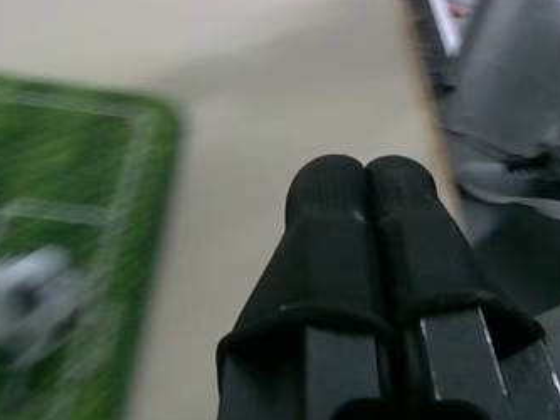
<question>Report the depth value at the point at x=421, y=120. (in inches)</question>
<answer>10.3</answer>
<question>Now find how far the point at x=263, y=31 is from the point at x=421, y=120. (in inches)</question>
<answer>3.3</answer>
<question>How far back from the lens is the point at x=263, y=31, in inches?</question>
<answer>11.5</answer>
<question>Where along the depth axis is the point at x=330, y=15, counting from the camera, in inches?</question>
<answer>12.2</answer>
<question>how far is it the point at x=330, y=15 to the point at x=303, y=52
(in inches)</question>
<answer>1.5</answer>
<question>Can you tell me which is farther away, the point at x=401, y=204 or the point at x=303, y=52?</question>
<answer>point at x=303, y=52</answer>
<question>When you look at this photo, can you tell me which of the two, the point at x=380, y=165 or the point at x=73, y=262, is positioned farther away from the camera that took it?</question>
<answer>point at x=73, y=262</answer>
